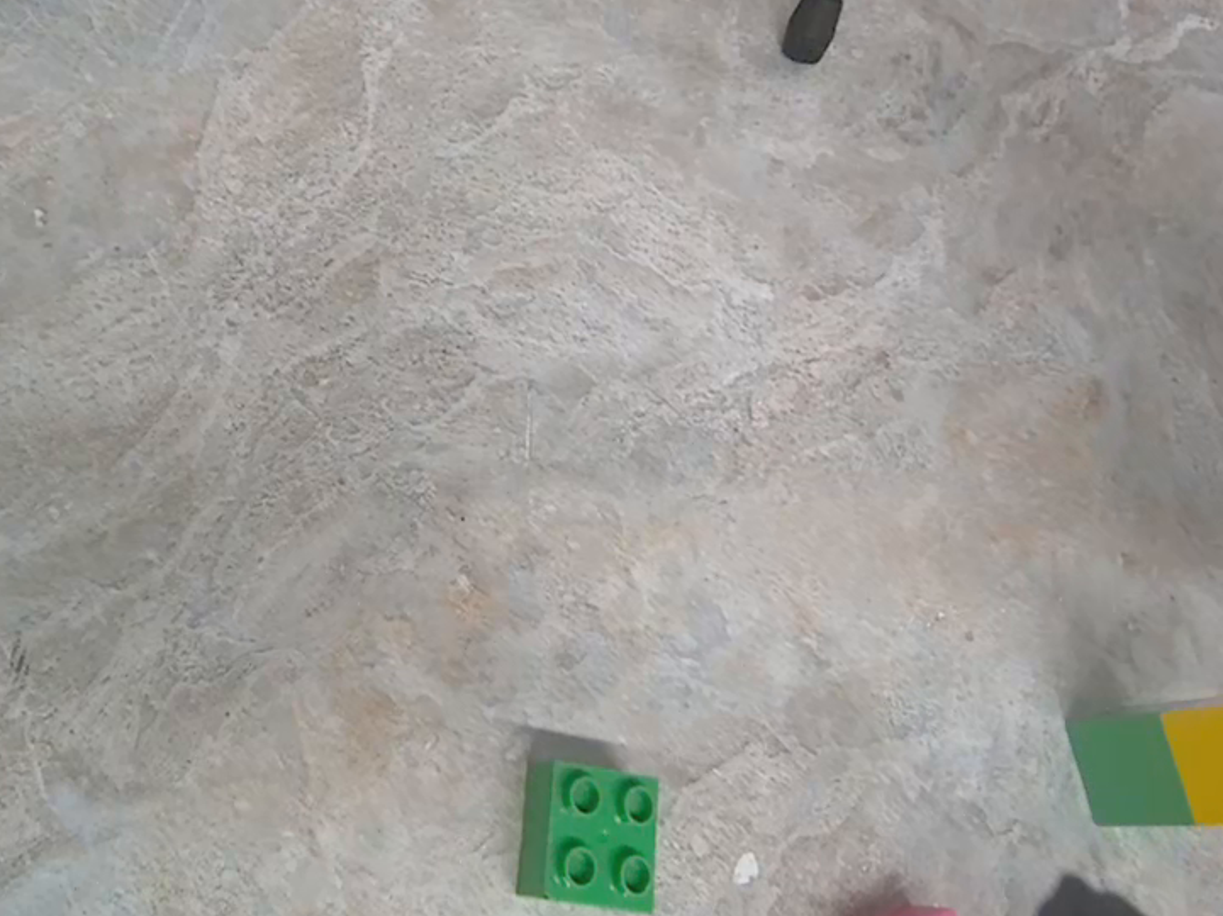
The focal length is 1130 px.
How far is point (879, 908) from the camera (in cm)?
33.5
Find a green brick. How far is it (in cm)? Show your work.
Position in the image: (589, 857)
Edges: (525, 828), (655, 842)
Size in pixels = sqrt((655 - 525)**2 + (842 - 828)**2) = 131 px
Actual size ~ 3.6 cm
Depth = focal length * actual size / size in pixels = 1130 * 3.6 / 131 = 31.1 cm
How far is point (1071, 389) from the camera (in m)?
0.434
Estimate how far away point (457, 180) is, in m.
0.369
